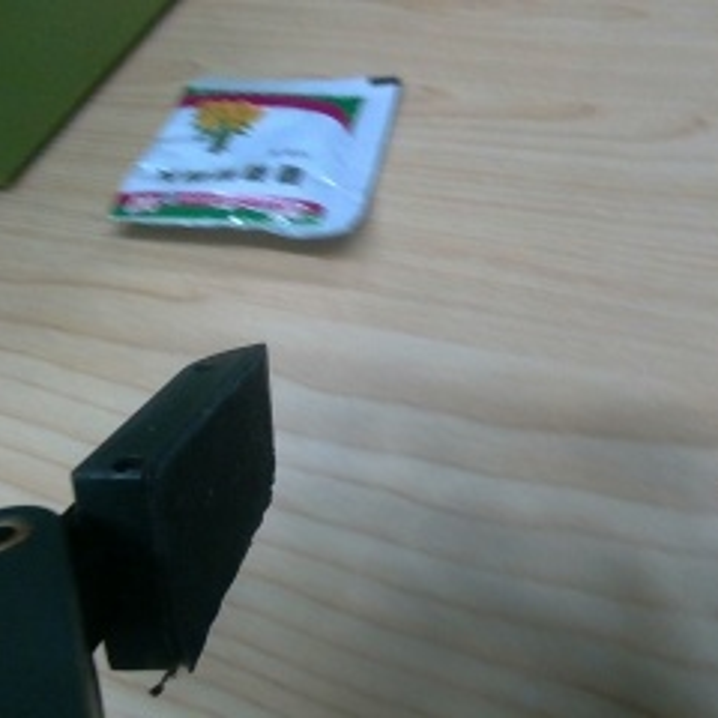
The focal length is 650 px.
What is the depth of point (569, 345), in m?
0.152
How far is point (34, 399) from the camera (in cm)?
15.1
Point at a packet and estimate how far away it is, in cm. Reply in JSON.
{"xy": [261, 160], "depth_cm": 18.0}
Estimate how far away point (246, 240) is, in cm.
17.6
